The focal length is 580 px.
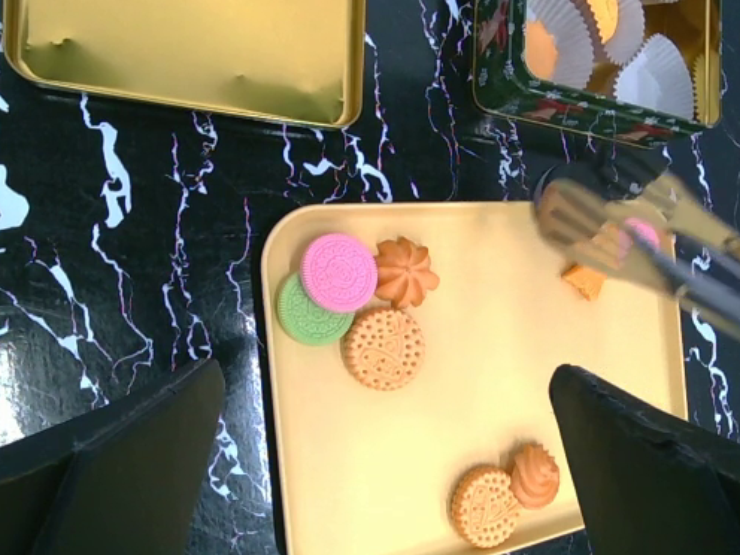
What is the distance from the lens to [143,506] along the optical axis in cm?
10.4

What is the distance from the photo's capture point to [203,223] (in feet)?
1.03

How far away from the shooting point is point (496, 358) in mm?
373

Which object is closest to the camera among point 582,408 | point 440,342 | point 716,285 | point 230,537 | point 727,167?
point 582,408

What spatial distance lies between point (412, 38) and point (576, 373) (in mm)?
293

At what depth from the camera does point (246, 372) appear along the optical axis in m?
0.32

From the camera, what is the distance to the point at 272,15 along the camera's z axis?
0.33 m

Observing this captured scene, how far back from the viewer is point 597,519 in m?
0.12

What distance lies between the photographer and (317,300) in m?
0.31

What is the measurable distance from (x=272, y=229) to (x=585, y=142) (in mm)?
238

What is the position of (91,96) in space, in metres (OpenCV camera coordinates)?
(-0.138, -0.090, 0.297)

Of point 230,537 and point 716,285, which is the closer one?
point 716,285

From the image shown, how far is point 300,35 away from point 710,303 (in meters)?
0.26

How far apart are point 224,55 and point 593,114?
230 mm

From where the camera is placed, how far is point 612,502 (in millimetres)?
107

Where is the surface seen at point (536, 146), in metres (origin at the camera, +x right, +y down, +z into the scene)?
(0.115, -0.090, 0.399)

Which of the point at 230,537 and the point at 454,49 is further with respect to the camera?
the point at 454,49

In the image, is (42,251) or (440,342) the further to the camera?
(440,342)

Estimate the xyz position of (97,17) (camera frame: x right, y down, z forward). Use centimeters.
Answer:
(-13.6, -13.0, 30.0)

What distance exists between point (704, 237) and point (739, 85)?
0.29 meters

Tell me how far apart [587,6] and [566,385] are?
12.80 inches

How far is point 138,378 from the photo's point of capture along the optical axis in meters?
0.30

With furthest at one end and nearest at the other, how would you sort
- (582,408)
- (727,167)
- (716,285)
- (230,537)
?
(727,167) → (230,537) → (716,285) → (582,408)
